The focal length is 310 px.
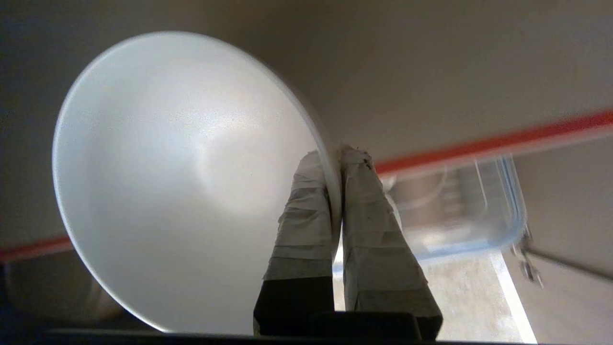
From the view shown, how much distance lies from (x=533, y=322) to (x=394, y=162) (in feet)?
1.607

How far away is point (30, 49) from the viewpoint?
0.933 ft

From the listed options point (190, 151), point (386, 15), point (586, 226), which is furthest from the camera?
point (586, 226)

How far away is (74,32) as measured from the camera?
27.1 centimetres

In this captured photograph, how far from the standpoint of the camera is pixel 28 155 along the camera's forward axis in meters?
0.269

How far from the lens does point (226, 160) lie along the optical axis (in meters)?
0.166

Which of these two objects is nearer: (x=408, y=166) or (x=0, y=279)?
(x=408, y=166)

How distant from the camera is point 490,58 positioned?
0.584 ft

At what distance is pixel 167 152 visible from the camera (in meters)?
0.158

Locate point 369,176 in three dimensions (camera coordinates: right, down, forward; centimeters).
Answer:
(2.0, 0.0, 10.5)

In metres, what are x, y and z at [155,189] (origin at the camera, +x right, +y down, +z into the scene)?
(-0.079, 0.007, 0.158)

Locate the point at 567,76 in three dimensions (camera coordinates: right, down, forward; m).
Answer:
(0.137, -0.053, 0.164)

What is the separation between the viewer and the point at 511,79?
0.173 m

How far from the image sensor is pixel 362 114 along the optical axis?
196 mm

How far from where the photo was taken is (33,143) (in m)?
0.270

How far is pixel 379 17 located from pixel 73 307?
42.5cm

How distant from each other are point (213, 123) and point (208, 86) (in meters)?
0.022

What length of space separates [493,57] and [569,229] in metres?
0.218

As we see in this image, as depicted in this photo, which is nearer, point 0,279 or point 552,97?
point 552,97

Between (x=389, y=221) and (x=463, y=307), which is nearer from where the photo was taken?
(x=389, y=221)

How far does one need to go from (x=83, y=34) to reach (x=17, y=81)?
0.083 m

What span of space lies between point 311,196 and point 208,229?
88mm

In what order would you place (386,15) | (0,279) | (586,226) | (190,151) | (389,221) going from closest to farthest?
(389,221) < (190,151) < (386,15) < (586,226) < (0,279)
